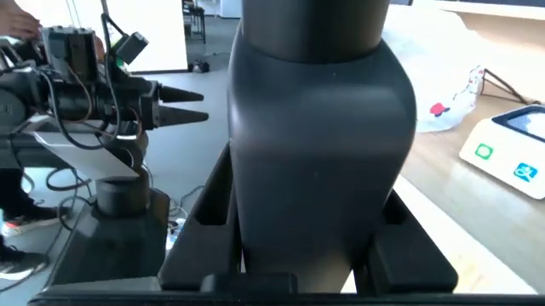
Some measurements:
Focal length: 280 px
Can you tell me which is farther away, the spot at pixel 506,89 or the spot at pixel 524,237?
the spot at pixel 506,89
Depth to the spot at pixel 453,66, please.
~16.7 inches
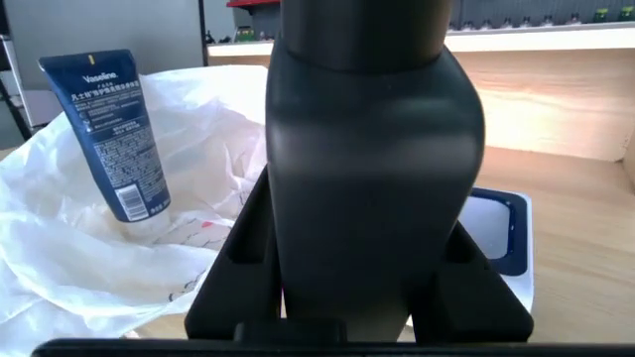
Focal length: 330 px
Can you tell me which is farther away, the spot at pixel 455,274 or the spot at pixel 573,138?
the spot at pixel 573,138
Depth to the spot at pixel 306,180, please.
~2.2 inches
